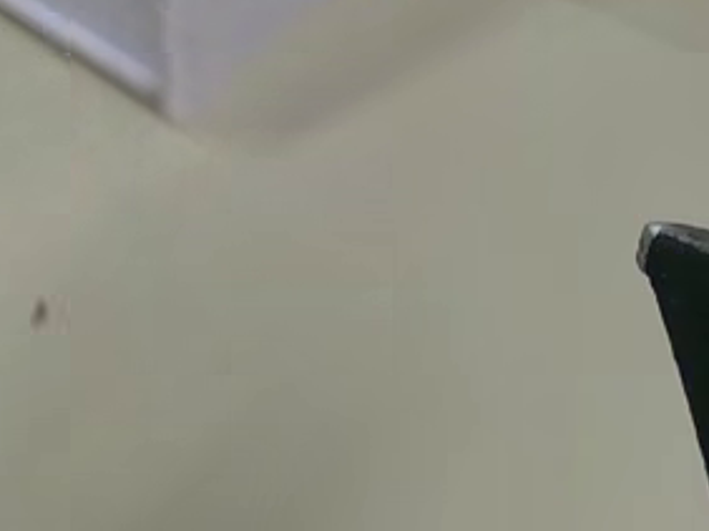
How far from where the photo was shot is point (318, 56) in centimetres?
33.2

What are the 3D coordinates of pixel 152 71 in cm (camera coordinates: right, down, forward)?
(-6.3, -6.1, 30.3)

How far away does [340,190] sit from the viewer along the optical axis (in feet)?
0.972

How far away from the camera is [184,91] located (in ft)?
0.987

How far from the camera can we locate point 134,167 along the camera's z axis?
292 mm

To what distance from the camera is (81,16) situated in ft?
1.007

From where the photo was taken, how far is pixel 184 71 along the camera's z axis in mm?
294

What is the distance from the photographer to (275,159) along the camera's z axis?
11.84 inches

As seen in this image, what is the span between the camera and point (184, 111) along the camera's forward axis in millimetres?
307

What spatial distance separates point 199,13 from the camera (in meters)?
0.284
